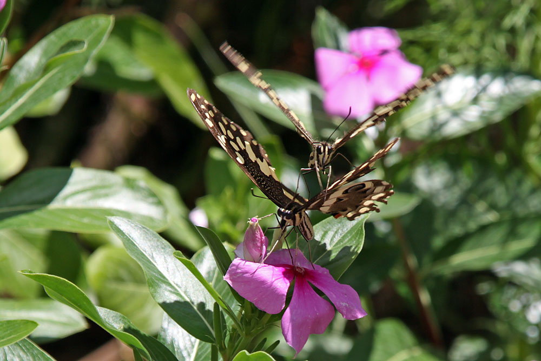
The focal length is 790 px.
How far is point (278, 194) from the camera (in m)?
0.25
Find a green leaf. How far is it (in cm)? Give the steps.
Pixel: (167, 279)
Opposite edges: (119, 217), (213, 339)
Span in the image = sqrt((213 - 119)^2 + (339 - 217)^2) = 154 px
True span ≈ 4.9 cm
Depth = focal length * true span / span in the image = 790 * 4.9 / 154 = 25.1 cm
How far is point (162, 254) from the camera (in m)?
0.26
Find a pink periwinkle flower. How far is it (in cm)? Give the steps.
Pixel: (303, 295)
Opposite edges: (233, 260), (355, 319)
Span in the image = sqrt((355 - 233)^2 + (319 - 260)^2) = 136 px
True span ≈ 4.1 cm
Depth = focal length * true span / span in the image = 790 * 4.1 / 136 = 23.8 cm
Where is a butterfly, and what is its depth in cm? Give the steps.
Pixel: (325, 147)
Opposite edges: (221, 51), (450, 74)
Span in the image = sqrt((450 - 221)^2 + (74 - 51)^2) = 230 px
True span ≈ 8.0 cm
Depth = focal length * true span / span in the image = 790 * 8.0 / 230 = 27.5 cm
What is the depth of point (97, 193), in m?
0.31
